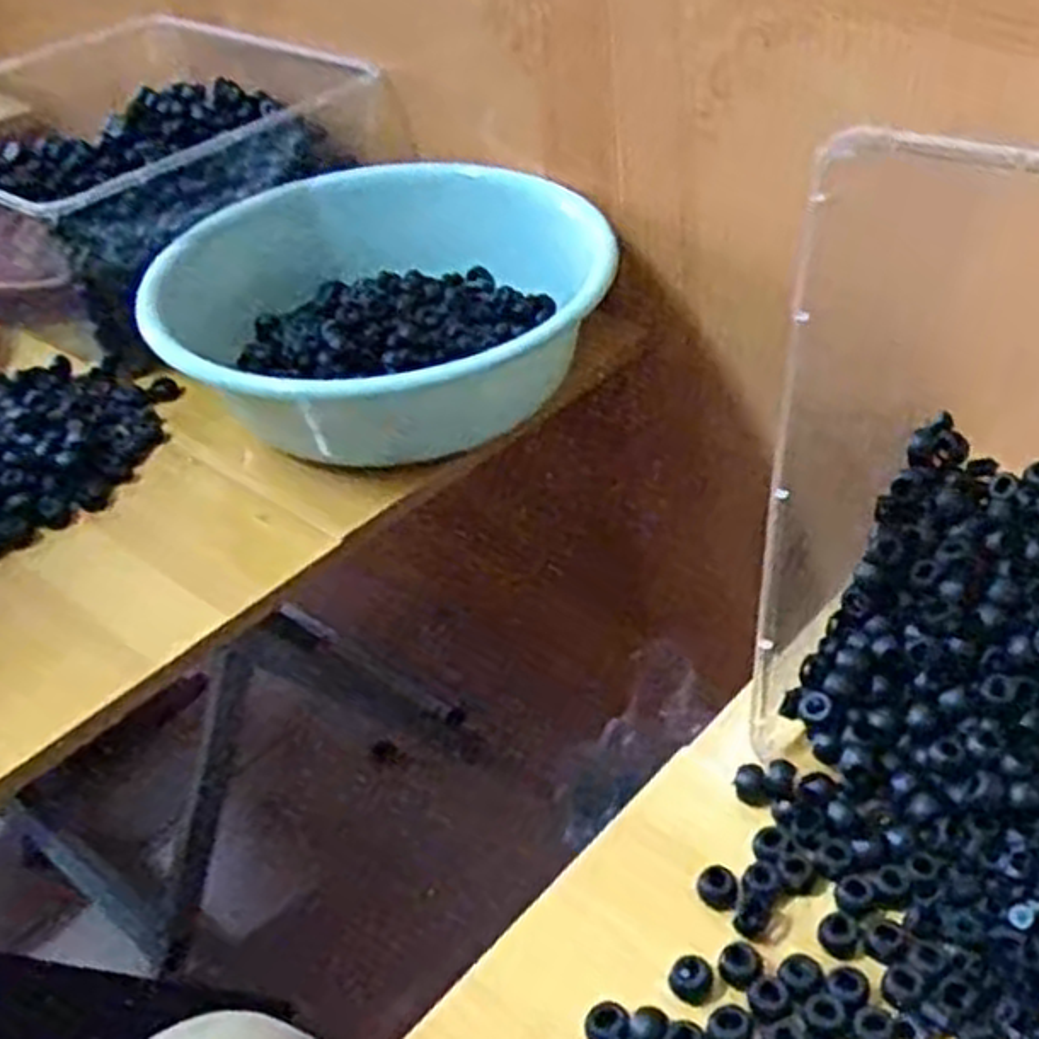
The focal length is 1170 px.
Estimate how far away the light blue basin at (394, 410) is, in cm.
79.1
